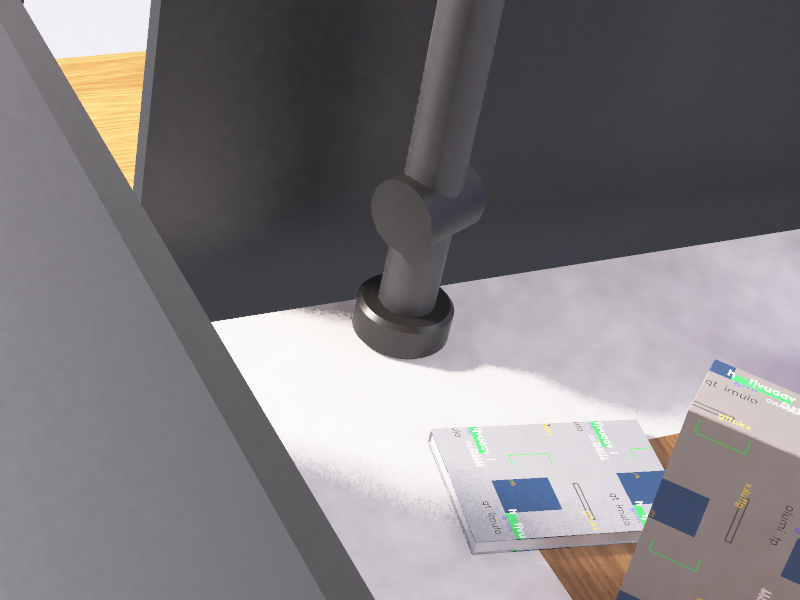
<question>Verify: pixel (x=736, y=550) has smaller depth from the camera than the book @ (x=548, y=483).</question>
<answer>yep</answer>
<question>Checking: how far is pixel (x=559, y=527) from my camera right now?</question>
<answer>about 1.20 m</answer>
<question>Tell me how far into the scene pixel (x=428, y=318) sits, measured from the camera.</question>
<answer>about 1.34 m</answer>
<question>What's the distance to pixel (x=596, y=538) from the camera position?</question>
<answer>about 1.21 m</answer>
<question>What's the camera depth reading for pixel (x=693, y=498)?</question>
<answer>about 1.05 m</answer>
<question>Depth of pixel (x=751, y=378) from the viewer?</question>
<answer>about 1.05 m</answer>
